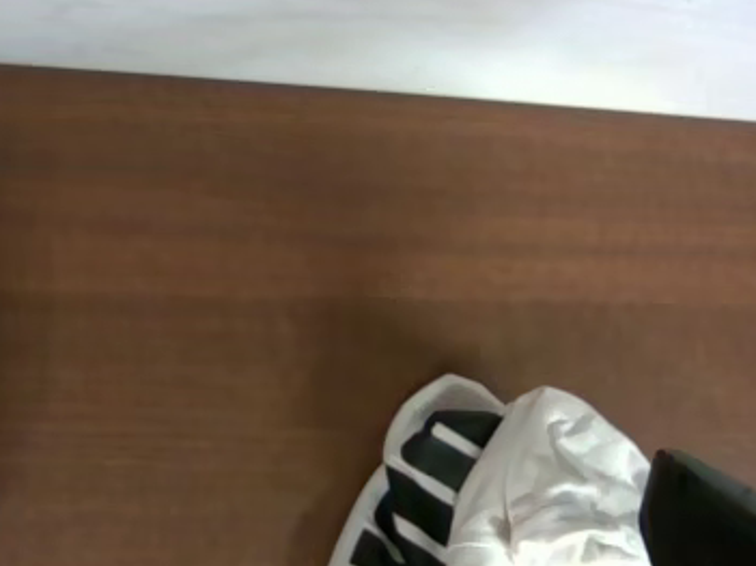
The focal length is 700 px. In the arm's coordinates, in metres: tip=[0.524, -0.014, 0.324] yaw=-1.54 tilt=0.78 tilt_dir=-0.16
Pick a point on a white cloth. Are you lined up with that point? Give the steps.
White cloth: at (550, 564)
Going straight down, the gripper lands at: (199, 473)
Offset right in the picture ≈ 0.161 m
Offset up in the picture ≈ -0.039 m
Picture right, in the arm's axes = (cos(yaw), sin(yaw)) = (cos(-1.54), sin(-1.54)) = (0.031, -1.000)
Picture up, in the arm's axes = (-sin(yaw), cos(yaw)) = (1.000, 0.031)
Move = offset right * picture right + offset up * picture up = 0.161 * (0.031, -1.000) + (-0.039) * (1.000, 0.031) = (-0.034, -0.162) m
Target = tip + move = (0.524, -0.014) + (-0.034, -0.162) = (0.490, -0.176) m
Length of the move = sqrt((-0.034)^2 + (-0.162)^2) = 0.166 m
Lined up (within 0.02 m)? 0.166 >= 0.02, so no
